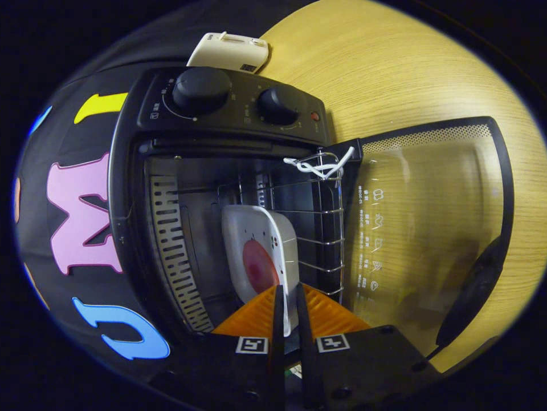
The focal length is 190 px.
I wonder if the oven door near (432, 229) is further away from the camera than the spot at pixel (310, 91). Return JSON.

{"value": false}

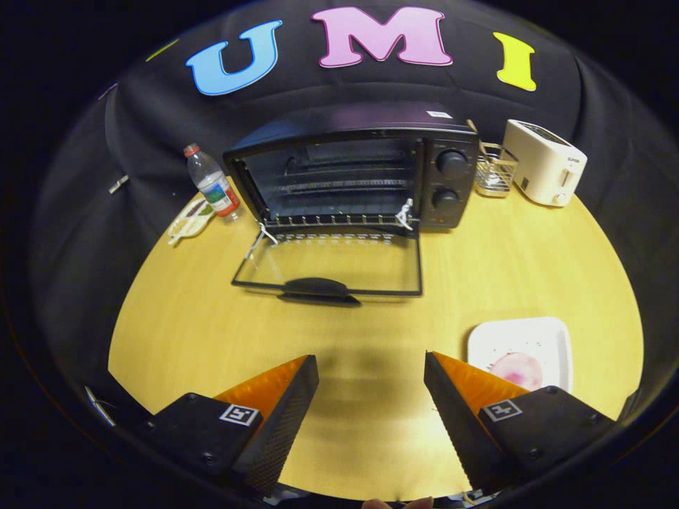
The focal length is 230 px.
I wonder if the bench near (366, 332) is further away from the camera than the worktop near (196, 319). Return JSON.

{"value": false}

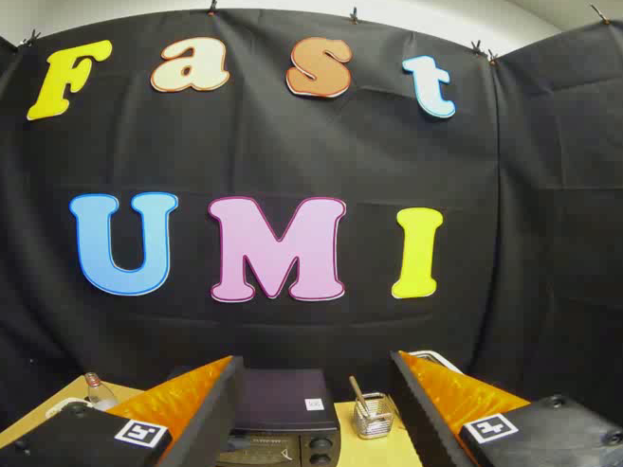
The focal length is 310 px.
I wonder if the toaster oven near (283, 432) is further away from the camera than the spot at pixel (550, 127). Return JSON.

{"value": false}

